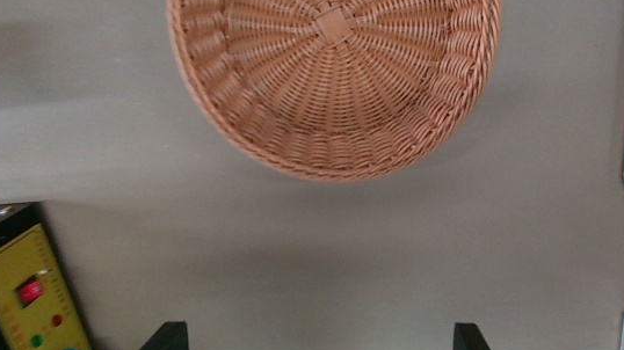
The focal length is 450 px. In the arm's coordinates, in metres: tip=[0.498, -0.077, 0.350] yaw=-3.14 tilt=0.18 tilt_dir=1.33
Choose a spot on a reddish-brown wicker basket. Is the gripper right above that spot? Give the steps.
Reddish-brown wicker basket: pixel (335, 23)
Spot straight below the gripper: (358, 129)
Error right in the image ≈ -0.021 m
Error up in the image ≈ 0.105 m
Image right, in the arm's axes = (cos(yaw), sin(yaw)) = (cos(-3.14), sin(-3.14)) = (-1.000, -0.002)
Image up, in the arm's axes = (-sin(yaw), cos(yaw)) = (0.002, -1.000)
Move = error right * image right + error up * image up = -0.021 * (-1.000, -0.002) + 0.105 * (0.002, -1.000) = (0.021, -0.105) m
Goal = tip + move = (0.498, -0.077) + (0.021, -0.105) = (0.519, -0.182) m
Distance to move = sqrt(0.021^2 + (-0.105)^2) = 0.107 m
Lined up (within 0.02 m)? 0.107 >= 0.02, so no
